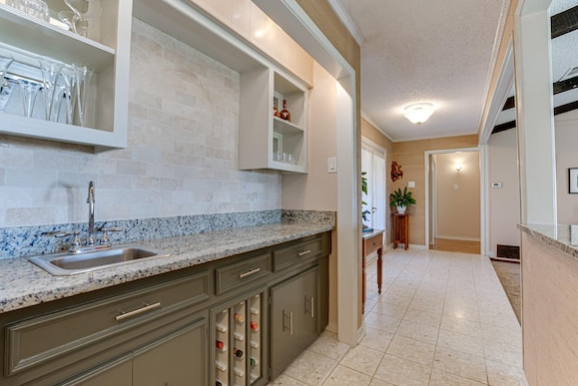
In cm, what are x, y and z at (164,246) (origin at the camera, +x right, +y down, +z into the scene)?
(-59, 25, 131)

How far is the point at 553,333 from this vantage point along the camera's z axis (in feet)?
3.67

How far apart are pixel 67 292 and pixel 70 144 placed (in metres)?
0.77

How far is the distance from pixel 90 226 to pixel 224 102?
3.85 ft

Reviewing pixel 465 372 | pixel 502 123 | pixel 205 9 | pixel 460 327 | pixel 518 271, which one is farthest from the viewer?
pixel 502 123

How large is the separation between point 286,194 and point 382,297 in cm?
169

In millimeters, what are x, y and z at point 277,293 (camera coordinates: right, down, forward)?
(-72, 604, 1665)

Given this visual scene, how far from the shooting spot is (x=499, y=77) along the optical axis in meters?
2.32

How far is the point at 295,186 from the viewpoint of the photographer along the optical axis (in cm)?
240

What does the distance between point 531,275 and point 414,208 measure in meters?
4.72

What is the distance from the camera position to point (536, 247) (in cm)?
138

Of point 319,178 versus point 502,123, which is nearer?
point 319,178

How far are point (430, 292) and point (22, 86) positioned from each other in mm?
3793

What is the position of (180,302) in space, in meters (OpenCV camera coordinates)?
(-0.43, 0.44, 1.11)

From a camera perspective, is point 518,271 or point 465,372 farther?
point 518,271

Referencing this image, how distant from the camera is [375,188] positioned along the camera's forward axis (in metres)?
5.36

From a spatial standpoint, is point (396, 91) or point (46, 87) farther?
point (396, 91)

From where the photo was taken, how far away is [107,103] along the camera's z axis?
118cm

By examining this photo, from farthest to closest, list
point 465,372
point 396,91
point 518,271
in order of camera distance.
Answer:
point 518,271
point 396,91
point 465,372

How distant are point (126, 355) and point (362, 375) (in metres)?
1.44

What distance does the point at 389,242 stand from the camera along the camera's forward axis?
5944 mm

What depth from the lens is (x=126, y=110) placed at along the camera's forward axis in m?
1.18

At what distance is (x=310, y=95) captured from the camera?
2.37 m
